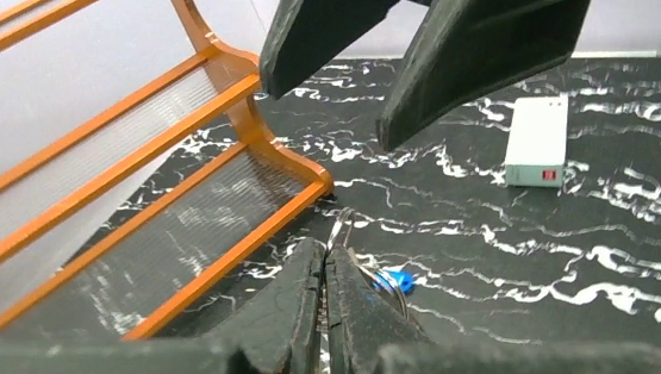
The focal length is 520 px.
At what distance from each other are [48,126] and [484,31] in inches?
25.58

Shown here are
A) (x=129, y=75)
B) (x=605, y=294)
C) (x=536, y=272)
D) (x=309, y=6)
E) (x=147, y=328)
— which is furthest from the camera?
(x=129, y=75)

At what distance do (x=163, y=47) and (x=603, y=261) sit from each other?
0.661 meters

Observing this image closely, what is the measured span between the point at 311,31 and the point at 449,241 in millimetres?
389

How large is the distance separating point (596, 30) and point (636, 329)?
466 mm

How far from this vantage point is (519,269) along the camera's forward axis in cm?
45.9

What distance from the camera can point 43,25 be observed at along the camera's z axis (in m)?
0.428

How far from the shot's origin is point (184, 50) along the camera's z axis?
2.678ft

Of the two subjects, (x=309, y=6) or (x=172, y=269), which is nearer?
(x=309, y=6)

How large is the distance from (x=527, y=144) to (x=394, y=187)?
0.149 m

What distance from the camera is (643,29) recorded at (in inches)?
26.56

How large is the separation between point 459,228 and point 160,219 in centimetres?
37.8

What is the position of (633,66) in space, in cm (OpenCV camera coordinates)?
(37.6, -15.0, 63.4)

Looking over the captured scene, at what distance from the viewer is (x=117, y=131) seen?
0.584m

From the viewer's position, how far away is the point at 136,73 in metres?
0.749

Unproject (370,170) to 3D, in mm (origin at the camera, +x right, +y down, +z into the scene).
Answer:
(49, -20, 626)

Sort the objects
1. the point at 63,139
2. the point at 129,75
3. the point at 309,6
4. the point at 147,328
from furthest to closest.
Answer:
the point at 129,75 > the point at 63,139 > the point at 147,328 > the point at 309,6

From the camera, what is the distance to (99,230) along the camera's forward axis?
69.6 cm

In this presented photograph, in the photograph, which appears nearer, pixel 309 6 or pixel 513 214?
pixel 309 6

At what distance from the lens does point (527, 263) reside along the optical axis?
1.519ft

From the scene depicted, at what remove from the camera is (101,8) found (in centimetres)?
69.5

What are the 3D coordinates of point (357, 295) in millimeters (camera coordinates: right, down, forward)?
(5, 21, 98)

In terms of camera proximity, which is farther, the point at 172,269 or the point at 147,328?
the point at 172,269
